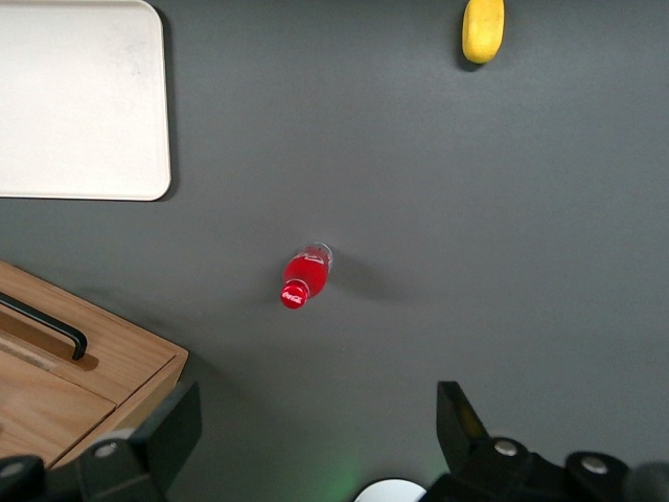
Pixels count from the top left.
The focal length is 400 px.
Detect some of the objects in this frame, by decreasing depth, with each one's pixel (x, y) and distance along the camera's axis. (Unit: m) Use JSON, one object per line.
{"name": "white tray", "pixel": [83, 99], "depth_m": 0.578}
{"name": "yellow object", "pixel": [483, 23], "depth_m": 0.480}
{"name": "red coca-cola bottle", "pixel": [306, 273], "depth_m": 0.465}
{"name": "wooden drawer box", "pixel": [53, 405], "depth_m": 0.447}

